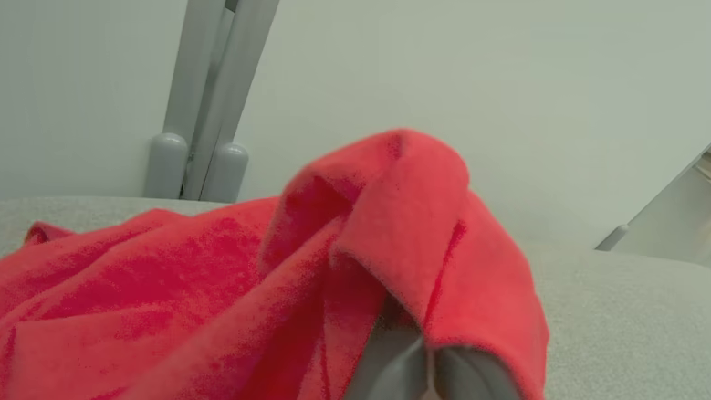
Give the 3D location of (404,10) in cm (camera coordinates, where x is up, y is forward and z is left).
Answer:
(22.6, 54.8, -6.0)

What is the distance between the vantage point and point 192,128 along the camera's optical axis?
582 mm

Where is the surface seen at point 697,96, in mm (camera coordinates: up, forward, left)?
(205, 801, -665)

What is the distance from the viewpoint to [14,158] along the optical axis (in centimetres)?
54.9

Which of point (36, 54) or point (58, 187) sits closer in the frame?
point (36, 54)

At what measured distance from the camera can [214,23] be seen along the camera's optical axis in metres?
0.511

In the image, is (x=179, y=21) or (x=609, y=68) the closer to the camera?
(x=179, y=21)

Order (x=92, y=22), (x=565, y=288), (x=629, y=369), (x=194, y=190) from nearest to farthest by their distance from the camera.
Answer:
(x=629, y=369) → (x=565, y=288) → (x=92, y=22) → (x=194, y=190)

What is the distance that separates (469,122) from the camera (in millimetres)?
697

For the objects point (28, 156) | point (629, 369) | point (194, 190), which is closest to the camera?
point (629, 369)

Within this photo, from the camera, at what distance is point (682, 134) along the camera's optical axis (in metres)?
0.871

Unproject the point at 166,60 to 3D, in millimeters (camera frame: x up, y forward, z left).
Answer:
(150, 522, 203)

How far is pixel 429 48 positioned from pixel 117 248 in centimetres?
50.2

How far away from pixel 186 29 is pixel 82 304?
0.411m

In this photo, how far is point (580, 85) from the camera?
2.306 ft

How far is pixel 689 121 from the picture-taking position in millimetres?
847

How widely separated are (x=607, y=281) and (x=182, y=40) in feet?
1.749

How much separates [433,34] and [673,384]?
475mm

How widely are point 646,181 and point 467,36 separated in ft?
2.166

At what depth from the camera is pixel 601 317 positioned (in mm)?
397

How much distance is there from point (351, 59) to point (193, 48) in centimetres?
17.9

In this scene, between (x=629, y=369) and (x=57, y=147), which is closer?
(x=629, y=369)

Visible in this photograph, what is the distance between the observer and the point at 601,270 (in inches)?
18.80
